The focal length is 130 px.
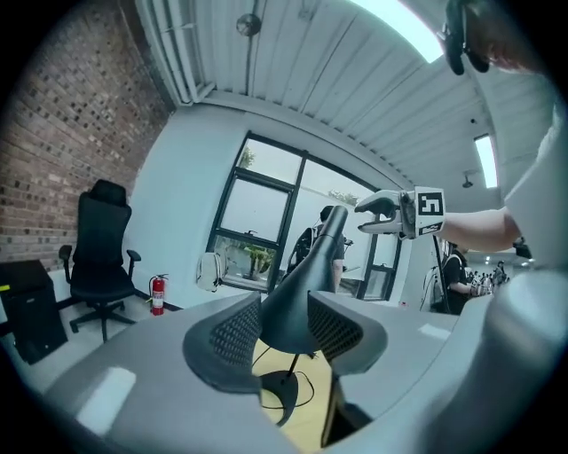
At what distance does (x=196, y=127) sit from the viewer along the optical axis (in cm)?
133.8

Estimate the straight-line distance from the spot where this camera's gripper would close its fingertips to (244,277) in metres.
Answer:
1.83

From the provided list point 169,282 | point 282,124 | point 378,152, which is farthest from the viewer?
point 378,152

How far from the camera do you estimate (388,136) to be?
1405 millimetres

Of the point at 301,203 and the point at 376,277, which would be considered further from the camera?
the point at 376,277

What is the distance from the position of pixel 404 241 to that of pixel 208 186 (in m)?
3.74

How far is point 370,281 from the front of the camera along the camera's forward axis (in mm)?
2218

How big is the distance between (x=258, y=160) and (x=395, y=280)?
3.55 meters

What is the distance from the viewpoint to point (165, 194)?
1226 millimetres

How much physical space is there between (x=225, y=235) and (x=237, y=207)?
39.7 cm

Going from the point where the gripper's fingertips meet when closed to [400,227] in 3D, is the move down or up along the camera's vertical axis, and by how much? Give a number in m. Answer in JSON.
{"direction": "up", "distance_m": 0.052}

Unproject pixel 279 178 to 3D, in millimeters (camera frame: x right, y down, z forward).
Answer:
(-59, -695, 1867)

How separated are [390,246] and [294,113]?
3.02 m

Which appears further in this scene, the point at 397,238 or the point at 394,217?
the point at 397,238

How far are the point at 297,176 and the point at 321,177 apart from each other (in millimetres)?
443

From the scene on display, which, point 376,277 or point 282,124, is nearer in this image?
point 282,124

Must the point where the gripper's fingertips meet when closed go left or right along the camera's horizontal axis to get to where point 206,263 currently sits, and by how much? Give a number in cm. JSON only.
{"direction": "left", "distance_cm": 84.2}

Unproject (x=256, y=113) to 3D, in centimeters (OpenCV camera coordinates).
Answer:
(-36.0, -155.3, 150.1)

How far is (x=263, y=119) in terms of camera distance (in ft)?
5.04

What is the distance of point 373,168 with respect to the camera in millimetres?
1918

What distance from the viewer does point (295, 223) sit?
6.129 feet

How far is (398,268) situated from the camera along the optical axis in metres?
2.31

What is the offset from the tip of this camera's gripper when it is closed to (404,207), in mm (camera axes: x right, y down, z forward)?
(258, -97, 124)

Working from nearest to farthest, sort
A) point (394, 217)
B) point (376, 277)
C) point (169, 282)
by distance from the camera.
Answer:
point (394, 217), point (169, 282), point (376, 277)

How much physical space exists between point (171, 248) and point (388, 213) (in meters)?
1.78

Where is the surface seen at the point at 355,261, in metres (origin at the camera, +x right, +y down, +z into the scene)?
(1.257, 0.601, 2.132)

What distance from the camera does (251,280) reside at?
5.734ft
